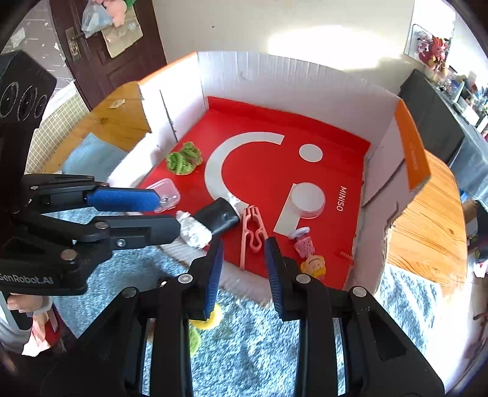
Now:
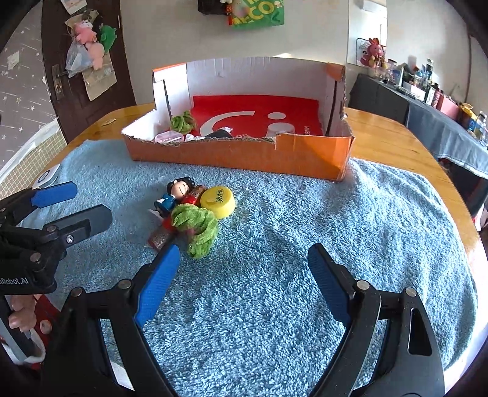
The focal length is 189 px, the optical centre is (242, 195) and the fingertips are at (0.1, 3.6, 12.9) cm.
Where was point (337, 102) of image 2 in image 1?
[388, 193]
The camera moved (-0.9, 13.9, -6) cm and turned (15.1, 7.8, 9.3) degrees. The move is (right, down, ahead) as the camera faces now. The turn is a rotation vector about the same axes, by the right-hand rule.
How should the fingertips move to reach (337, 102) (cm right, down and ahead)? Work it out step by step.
Match in image 1: (388, 193)
Lens distortion: too large to triangulate
Estimated depth ≈ 20.5 cm
Right of the camera ≈ 12.5 cm
Down from the camera ≈ -12.3 cm
From the fingertips = (right, down, depth) - fingertips = (12.5, -12.3, 20.5) - (0.1, 3.6, 12.9) = (12.4, -15.9, 7.6) cm
Is that point where the fingertips would close? no
